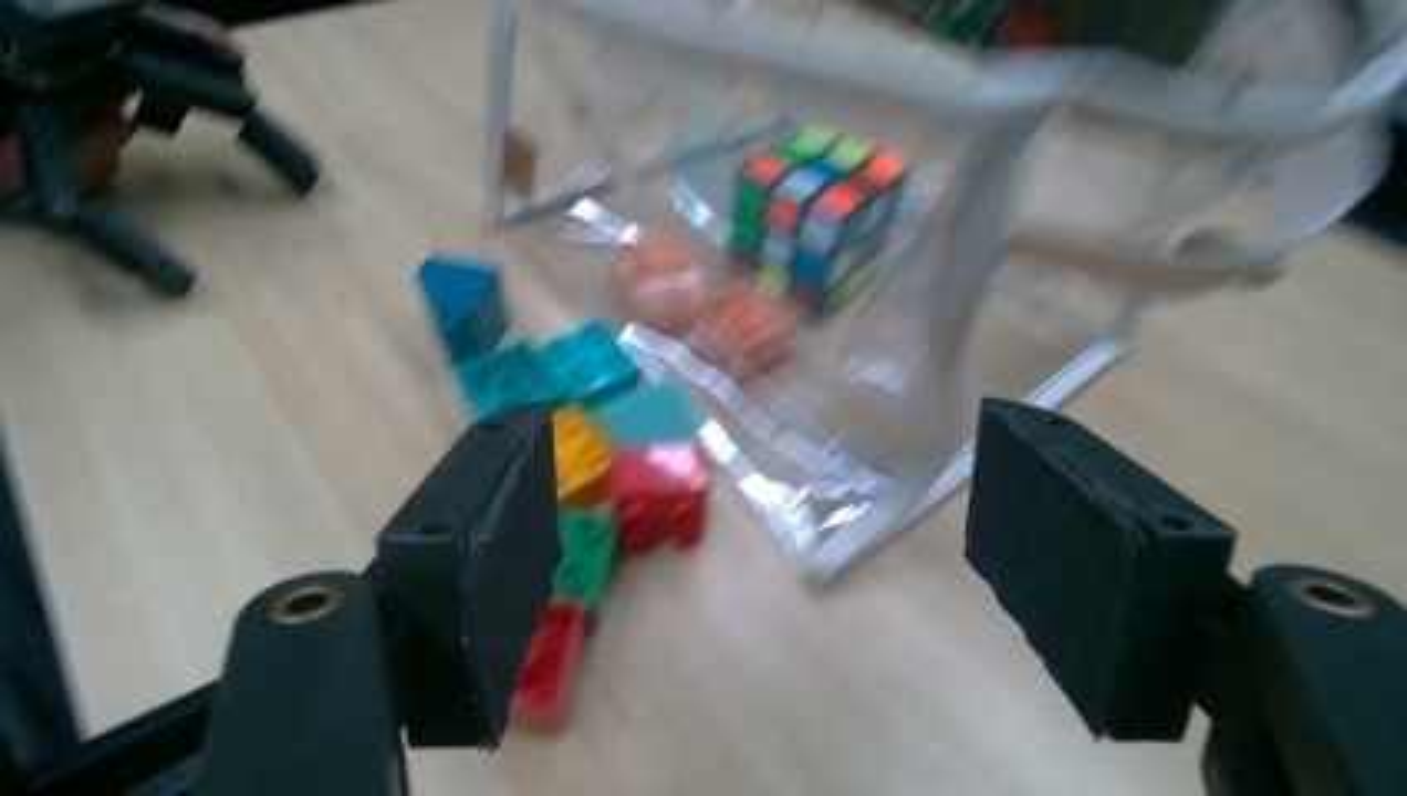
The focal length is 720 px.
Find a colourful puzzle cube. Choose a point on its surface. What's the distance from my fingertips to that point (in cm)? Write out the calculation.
Where the fingertips would meet: at (759, 440), depth ≈ 11.2 cm
Colourful puzzle cube: at (817, 190), depth ≈ 29.9 cm
Forward = object depth - fingertip depth = 29.9 - 11.2 = 18.7 cm
Right of the fingertips ≈ 3.9 cm
Down from the fingertips ≈ -9.3 cm
Distance = √(forward² + right² + down²) = √(18.7² + 3.9² + (-9.3)²) = 21.2 cm
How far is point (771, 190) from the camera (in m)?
0.302
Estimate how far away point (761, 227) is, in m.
0.318
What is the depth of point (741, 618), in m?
0.235
